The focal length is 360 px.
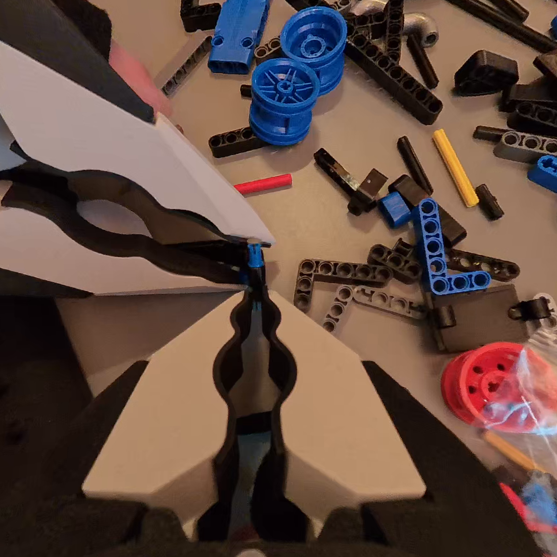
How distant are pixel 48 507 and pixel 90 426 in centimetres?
1.8

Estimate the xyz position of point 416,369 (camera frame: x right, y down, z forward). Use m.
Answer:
(0.057, 0.039, 0.147)

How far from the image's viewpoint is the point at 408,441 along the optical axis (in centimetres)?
7.1

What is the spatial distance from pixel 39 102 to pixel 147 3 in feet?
0.569

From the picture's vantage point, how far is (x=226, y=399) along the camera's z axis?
79 millimetres

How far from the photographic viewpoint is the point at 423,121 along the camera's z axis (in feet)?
0.604

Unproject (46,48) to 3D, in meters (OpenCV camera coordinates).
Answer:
(-0.060, -0.058, 0.097)

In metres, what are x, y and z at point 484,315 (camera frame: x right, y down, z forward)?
(0.083, 0.017, 0.149)

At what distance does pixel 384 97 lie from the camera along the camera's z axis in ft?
0.631

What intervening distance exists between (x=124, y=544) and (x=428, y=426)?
0.062 metres

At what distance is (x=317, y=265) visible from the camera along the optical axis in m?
0.159

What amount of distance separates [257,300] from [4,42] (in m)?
0.107

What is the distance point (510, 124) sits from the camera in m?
0.178

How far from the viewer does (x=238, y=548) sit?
47mm

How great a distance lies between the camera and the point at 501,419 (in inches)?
4.58

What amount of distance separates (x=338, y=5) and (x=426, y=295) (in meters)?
0.158

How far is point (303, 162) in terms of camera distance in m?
0.185
